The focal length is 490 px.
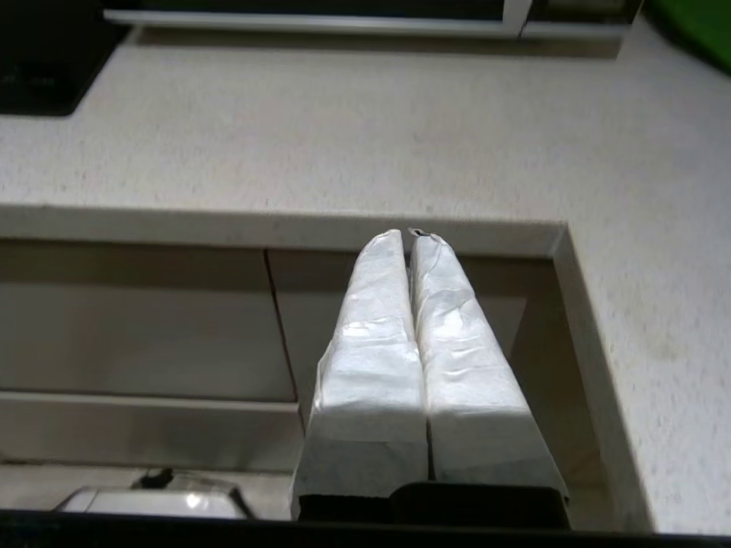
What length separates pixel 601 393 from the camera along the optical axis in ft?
0.94

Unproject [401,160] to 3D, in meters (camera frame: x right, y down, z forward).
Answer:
(0.026, -0.083, 0.361)

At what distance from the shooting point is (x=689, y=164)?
36.5 cm

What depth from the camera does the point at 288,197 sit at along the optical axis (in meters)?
0.34

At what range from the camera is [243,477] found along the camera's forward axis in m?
0.90

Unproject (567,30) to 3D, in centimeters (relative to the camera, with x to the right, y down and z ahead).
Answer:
(18.2, -22.0, 44.5)

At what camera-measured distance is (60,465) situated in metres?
0.87

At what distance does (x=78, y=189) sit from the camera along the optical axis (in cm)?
35.3

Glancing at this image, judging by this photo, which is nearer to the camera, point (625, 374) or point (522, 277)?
point (625, 374)

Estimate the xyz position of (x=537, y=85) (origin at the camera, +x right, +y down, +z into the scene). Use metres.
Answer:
(0.143, -0.158, 0.413)

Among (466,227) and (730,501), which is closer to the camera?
(730,501)

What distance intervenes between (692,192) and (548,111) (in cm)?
12.1

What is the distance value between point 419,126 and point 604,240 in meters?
0.16

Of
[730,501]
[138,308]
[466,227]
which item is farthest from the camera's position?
[138,308]

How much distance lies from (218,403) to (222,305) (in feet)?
0.78

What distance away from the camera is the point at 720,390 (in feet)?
0.88

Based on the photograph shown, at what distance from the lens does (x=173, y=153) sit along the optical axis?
0.37 meters

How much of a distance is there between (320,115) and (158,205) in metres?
0.15

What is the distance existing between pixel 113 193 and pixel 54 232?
0.06 meters

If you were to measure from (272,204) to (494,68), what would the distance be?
0.781 ft

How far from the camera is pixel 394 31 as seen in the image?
44.7 centimetres

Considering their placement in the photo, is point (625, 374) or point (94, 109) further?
point (94, 109)

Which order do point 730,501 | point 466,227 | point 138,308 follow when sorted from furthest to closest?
point 138,308 → point 466,227 → point 730,501
